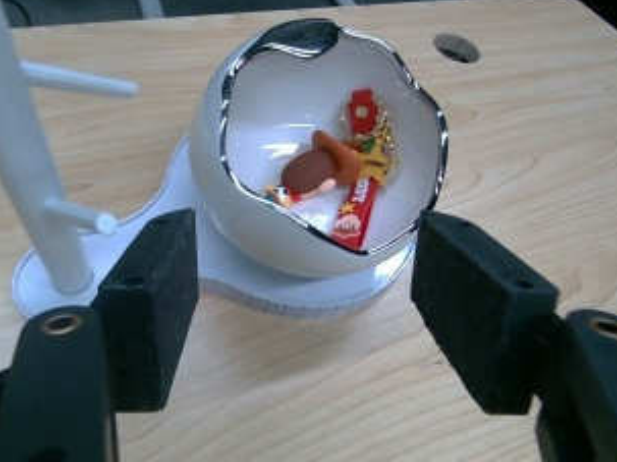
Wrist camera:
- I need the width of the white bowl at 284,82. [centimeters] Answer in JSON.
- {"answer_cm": 12.8}
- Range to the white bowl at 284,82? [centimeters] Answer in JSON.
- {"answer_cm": 25.9}
